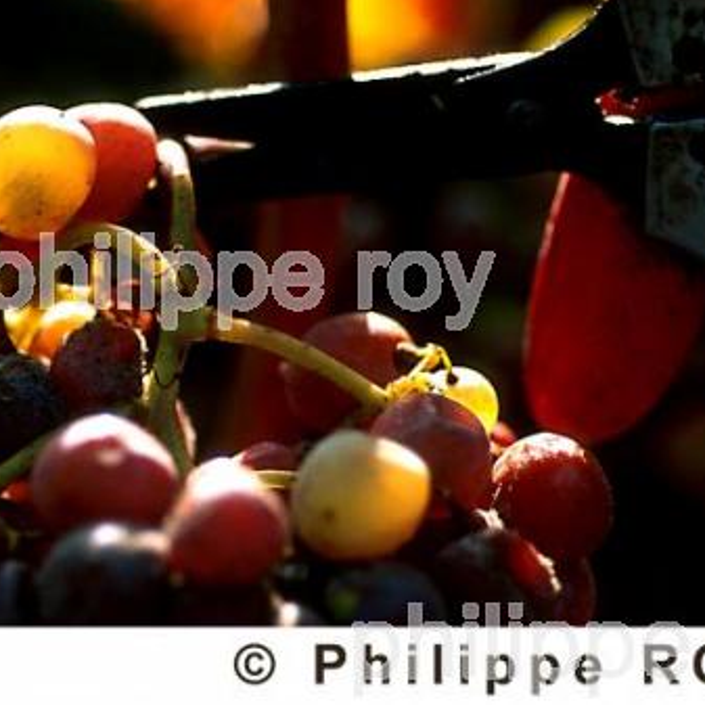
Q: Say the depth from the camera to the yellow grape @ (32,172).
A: The depth is 36.4 centimetres.
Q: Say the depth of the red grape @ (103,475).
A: The depth is 31.8 centimetres.
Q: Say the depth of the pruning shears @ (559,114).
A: The depth is 39.0 centimetres.
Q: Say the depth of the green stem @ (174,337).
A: The depth is 35.5 centimetres.
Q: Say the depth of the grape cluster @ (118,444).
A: The depth is 32.1 centimetres.
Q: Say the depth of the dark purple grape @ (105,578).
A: The depth is 31.1 centimetres.
